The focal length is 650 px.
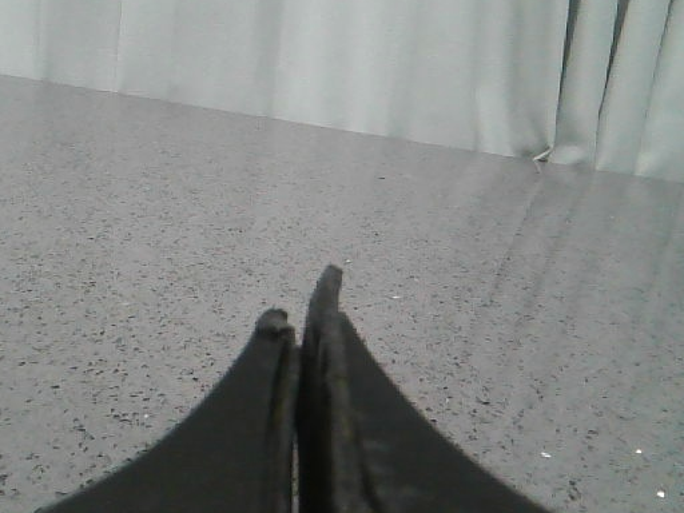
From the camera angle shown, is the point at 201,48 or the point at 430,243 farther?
the point at 201,48

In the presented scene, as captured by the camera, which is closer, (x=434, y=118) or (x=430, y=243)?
(x=430, y=243)

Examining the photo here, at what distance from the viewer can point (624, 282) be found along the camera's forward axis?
476mm

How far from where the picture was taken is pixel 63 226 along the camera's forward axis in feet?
1.289

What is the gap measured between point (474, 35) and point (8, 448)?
2.159 ft

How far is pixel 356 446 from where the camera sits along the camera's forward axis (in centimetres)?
7.6

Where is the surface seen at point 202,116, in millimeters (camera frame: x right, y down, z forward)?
(-157, -157, 721)

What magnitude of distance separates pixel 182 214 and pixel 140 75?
37.0 centimetres

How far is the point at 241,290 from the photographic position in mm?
359

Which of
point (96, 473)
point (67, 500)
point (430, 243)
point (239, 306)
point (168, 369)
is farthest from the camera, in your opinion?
point (430, 243)

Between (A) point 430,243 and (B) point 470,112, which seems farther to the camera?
(B) point 470,112

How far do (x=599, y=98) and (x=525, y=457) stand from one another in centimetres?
61.5

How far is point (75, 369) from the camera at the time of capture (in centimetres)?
27.0

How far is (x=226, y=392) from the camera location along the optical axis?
0.090 metres

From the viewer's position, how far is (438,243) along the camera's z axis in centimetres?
48.2

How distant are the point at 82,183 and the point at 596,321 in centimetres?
35.8

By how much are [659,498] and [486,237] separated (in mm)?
268

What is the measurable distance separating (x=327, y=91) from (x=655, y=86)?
1.266 ft

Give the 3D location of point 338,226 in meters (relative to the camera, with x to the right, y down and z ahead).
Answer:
(-0.002, -0.022, 0.477)

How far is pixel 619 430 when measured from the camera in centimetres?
30.4

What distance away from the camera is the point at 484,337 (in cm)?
36.2

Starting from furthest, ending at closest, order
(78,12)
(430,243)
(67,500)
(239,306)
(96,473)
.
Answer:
(78,12) > (430,243) > (239,306) > (96,473) > (67,500)

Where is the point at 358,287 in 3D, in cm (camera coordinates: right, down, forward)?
(1.0, 1.8, 38.9)
